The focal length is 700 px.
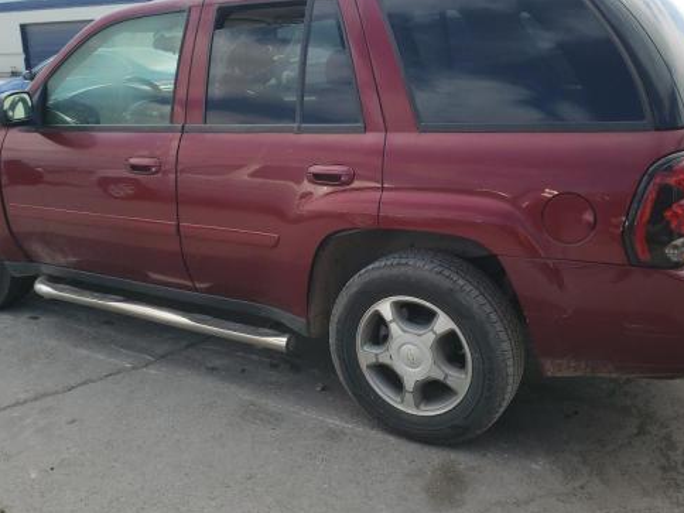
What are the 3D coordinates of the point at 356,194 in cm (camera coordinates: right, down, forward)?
(6, -25, 279)

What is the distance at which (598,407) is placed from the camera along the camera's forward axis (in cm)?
321

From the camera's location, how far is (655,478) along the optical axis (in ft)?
8.83

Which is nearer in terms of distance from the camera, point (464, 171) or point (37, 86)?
point (464, 171)

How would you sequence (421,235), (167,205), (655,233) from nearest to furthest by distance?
(655,233), (421,235), (167,205)

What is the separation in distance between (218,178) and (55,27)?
3865 cm

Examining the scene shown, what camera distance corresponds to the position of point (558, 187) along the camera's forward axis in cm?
242

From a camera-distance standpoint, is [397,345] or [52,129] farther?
[52,129]

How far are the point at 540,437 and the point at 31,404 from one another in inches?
92.3

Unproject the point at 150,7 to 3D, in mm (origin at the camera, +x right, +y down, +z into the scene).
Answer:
(-976, -1266, 3512)

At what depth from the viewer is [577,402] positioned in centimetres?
326

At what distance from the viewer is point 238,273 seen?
129 inches

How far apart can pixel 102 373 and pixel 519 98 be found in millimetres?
2506

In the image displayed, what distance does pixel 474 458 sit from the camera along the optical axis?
2860mm

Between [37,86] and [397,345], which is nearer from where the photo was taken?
[397,345]

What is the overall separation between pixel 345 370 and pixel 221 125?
1248 mm

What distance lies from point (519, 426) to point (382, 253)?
0.96 meters

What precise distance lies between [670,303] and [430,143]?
39.8 inches

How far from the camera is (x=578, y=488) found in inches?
105

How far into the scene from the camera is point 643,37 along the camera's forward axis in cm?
244

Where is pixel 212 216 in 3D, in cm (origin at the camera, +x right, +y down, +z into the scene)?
(-59, -18, 322)

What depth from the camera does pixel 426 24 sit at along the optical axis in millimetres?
2731

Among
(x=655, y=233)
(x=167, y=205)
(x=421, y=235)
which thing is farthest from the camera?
(x=167, y=205)
